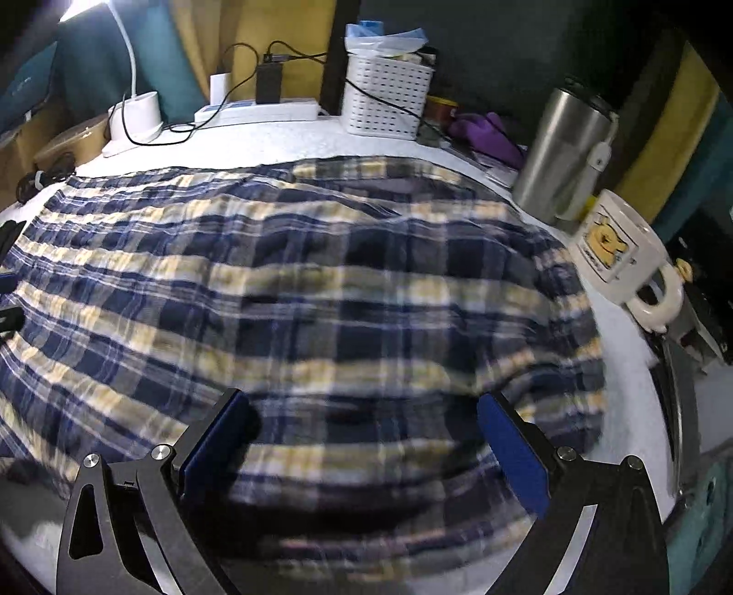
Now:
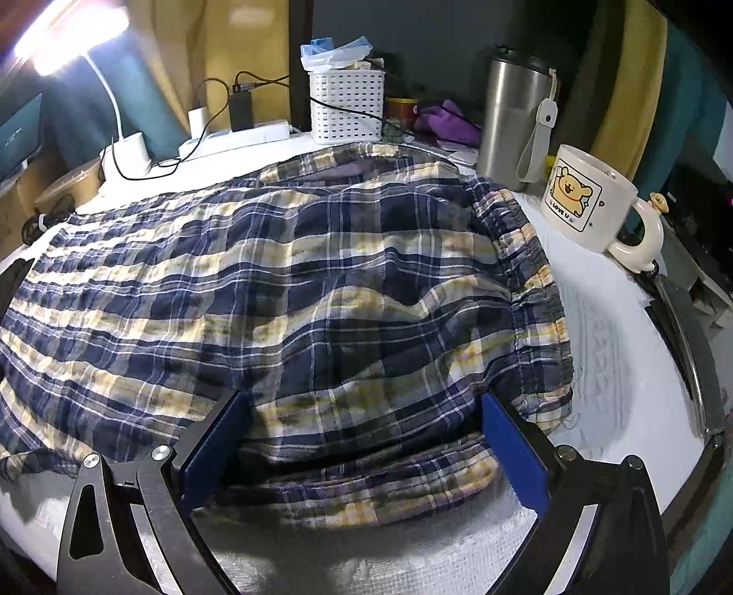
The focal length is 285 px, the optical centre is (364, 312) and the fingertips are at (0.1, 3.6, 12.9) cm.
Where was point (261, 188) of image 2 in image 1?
[295, 186]
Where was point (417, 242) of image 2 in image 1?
[480, 294]
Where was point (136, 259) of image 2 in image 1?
[140, 245]
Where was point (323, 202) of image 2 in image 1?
[382, 230]
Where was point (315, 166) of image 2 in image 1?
[361, 173]
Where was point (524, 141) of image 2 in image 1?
[569, 178]
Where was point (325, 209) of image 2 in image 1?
[385, 239]
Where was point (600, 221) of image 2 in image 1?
[626, 277]
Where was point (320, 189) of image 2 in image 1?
[366, 203]
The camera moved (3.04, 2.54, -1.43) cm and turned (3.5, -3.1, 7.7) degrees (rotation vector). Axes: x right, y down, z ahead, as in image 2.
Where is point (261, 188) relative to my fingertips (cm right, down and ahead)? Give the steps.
Match in image 1: (295, 186)
Lens distortion: too large to triangulate
Depth ≈ 16.6 cm
Right of the camera ≈ -6.8 cm
Down from the camera ≈ -8.2 cm
Offset = (right, down, depth) - fingertips = (-6.8, -8.2, 16.6) - (0.1, 3.6, 12.9) = (-6.9, -11.8, 3.7) cm
Would closing now pinch that exact spot? no
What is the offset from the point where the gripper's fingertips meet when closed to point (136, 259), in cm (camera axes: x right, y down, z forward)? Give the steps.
Match in image 1: (140, 245)
Lens distortion: too large to triangulate
Depth ≈ 15.1 cm
Right of the camera ≈ -16.2 cm
Down from the camera ≈ -3.8 cm
Offset = (right, down, depth) - fingertips = (-16.2, -3.8, 15.1) - (0.1, 3.6, 12.9) = (-16.3, -7.4, 2.2) cm
Would closing now pinch that exact spot? no
